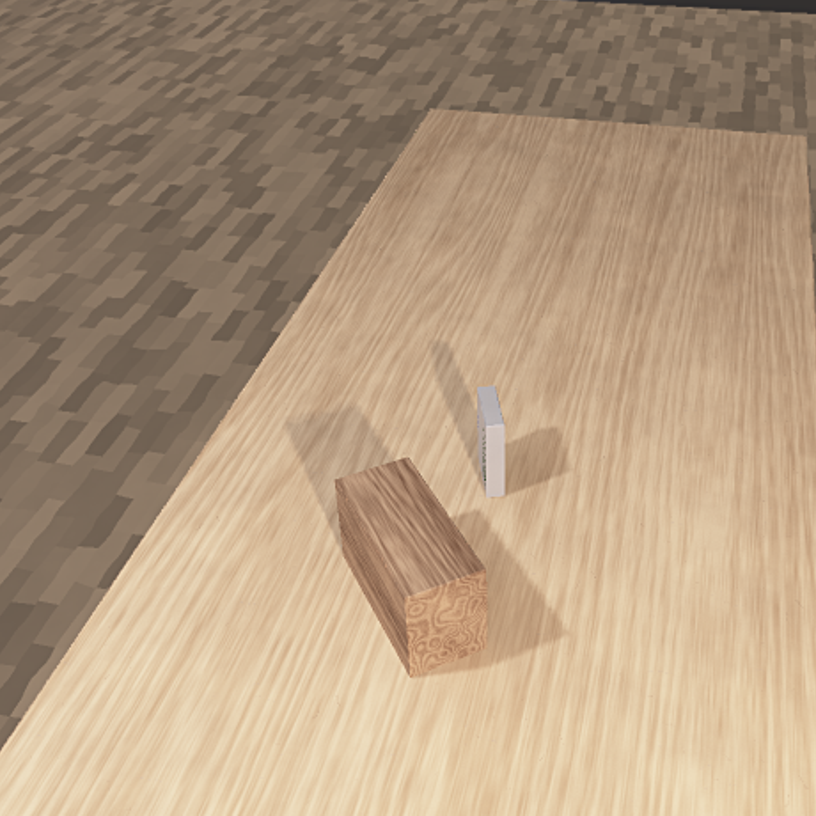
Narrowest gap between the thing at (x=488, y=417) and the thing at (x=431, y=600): 2.8 in
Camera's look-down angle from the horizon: 37 degrees
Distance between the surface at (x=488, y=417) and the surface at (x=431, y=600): 7.5 in
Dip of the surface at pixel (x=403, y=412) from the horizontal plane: 0 degrees
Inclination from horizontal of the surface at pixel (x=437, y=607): 90 degrees
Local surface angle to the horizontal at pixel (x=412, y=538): 0 degrees
